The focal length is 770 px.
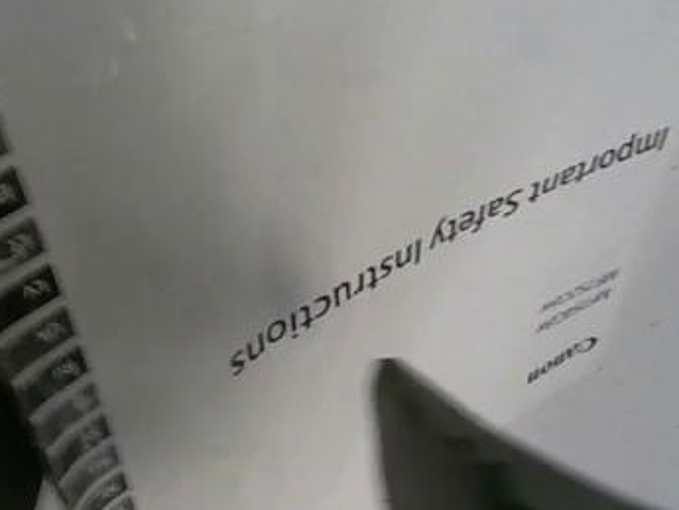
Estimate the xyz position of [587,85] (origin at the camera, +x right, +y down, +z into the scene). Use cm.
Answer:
(5.5, -3.8, 18.1)

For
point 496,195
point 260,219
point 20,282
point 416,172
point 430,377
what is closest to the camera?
point 20,282

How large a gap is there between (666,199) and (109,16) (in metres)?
0.187

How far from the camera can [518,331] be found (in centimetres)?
23.1

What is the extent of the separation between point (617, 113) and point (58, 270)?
14.0 cm

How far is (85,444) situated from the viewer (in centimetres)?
14.0

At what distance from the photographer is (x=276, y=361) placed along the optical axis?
16.9cm

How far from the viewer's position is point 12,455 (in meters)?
0.115

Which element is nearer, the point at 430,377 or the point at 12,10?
the point at 12,10

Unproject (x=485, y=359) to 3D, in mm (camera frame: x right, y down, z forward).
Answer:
(42, 30, 229)

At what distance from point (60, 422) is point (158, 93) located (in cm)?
6.1

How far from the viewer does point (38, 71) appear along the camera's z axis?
10.0 centimetres

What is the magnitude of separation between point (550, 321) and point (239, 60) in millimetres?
152

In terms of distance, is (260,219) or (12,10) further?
(260,219)

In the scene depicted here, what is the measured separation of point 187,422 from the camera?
0.160m

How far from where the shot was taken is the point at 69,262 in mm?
119

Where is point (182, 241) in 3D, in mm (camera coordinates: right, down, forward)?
(-27, -2, 132)

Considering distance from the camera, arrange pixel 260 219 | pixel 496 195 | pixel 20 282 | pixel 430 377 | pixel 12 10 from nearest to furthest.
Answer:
pixel 12 10 → pixel 20 282 → pixel 260 219 → pixel 496 195 → pixel 430 377

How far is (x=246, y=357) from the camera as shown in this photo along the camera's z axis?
0.529ft

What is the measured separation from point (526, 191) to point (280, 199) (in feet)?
0.243

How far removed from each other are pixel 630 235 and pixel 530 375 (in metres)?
0.053

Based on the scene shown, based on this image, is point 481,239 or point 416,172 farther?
point 481,239

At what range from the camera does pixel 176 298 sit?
13.8 centimetres
